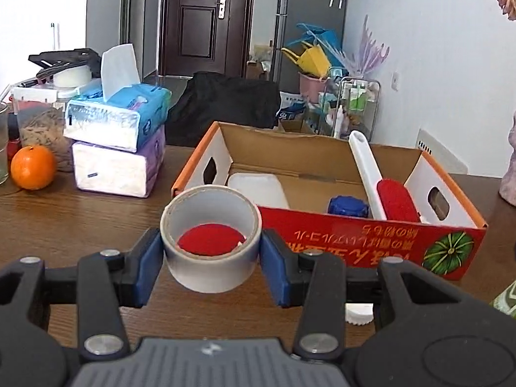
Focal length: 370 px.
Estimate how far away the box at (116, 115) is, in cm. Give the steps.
Physical size ≈ 7.4 cm
Endpoints: (110, 147), (121, 89)
Apparent size = √((121 - 110)² + (147 - 89)²) = 59 px
Distance from the camera = focal length · physical size / apparent size = 370 · 7.4 / 59 = 46.4 cm
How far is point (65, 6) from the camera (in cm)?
246.7
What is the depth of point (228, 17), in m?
4.462
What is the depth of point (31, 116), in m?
0.485
